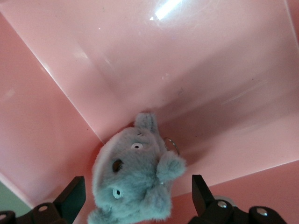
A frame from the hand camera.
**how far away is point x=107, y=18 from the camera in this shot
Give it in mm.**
162 mm

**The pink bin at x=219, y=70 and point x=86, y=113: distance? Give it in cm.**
15.1 cm

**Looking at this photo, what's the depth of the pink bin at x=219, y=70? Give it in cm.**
16.8 cm

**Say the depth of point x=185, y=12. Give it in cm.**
15.1 cm

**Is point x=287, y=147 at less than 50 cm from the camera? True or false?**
true

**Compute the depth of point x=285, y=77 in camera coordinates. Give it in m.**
0.162 m

